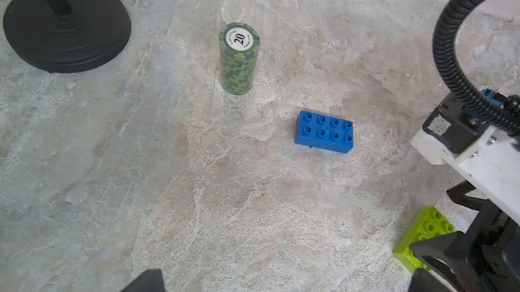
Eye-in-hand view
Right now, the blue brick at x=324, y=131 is 195 mm from the gripper tips.
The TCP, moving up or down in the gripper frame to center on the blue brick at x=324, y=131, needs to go 40 mm down.
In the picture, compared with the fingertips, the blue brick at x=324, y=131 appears higher.
